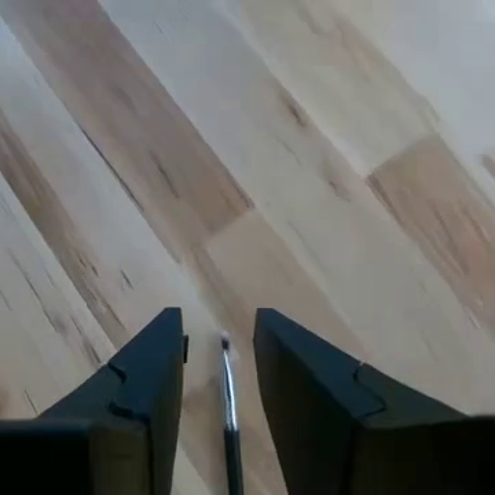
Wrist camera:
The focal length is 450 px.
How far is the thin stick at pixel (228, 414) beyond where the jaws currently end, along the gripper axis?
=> 5.7cm
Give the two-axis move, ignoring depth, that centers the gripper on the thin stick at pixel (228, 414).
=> 0.9cm to the right and 7.7cm down
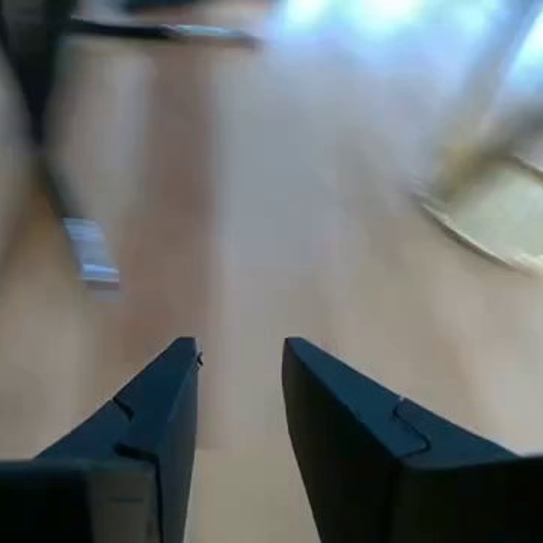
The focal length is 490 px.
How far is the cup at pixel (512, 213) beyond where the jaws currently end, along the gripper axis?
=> 9.7cm
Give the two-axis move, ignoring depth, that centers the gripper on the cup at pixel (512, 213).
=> 11.5cm to the right and 0.9cm up
